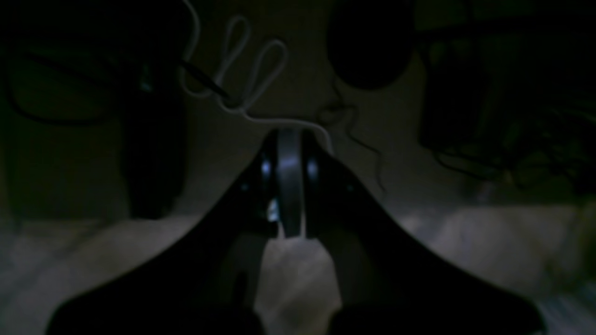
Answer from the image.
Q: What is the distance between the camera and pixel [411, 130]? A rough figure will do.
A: That's 15in.
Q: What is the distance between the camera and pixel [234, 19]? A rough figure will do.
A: That's 11in.
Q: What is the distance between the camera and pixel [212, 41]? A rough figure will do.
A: That's 11in.
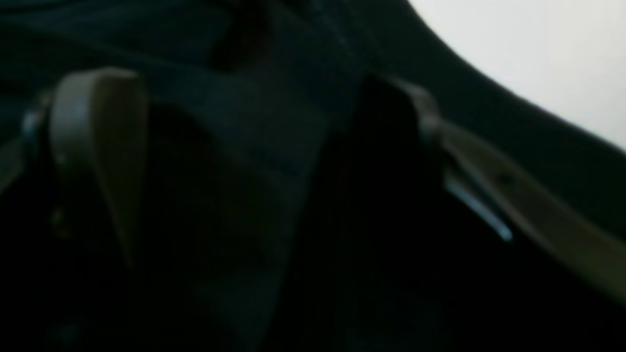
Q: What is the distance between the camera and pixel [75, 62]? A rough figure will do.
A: That's 4in.
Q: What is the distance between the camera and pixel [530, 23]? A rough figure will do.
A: That's 5in.
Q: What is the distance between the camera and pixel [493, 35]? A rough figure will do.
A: That's 5in.
